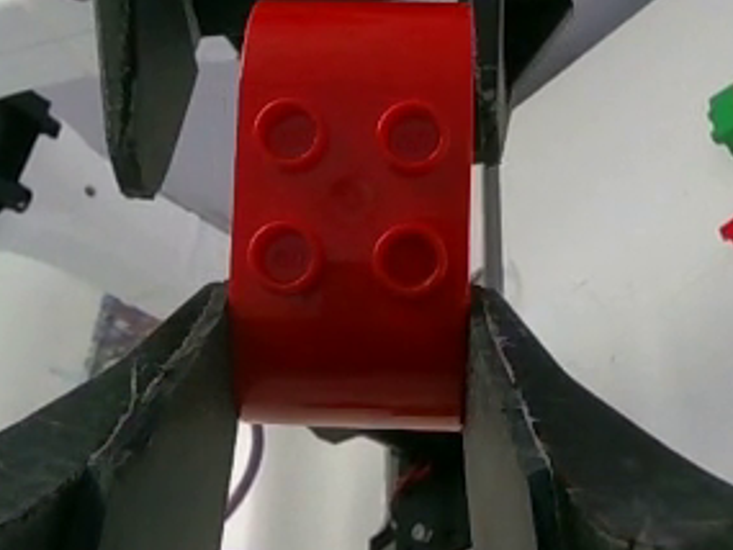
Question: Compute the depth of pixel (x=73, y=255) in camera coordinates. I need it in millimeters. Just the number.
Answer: 543

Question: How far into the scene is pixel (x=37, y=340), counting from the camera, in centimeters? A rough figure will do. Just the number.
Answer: 265

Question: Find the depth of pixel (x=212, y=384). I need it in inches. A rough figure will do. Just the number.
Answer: 5

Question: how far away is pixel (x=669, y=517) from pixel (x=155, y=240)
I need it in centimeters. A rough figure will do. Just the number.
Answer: 53

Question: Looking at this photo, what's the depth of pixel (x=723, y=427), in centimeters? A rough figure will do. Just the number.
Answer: 52

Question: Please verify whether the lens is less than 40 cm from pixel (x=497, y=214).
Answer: no

